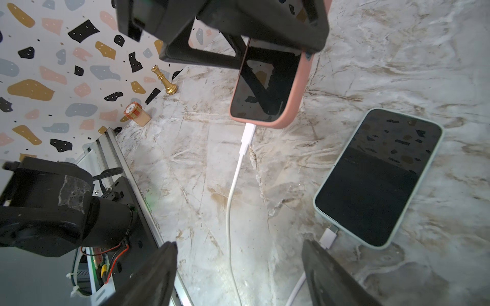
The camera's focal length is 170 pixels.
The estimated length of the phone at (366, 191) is 14.7 cm.
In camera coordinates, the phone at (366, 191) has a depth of 18.0 cm.
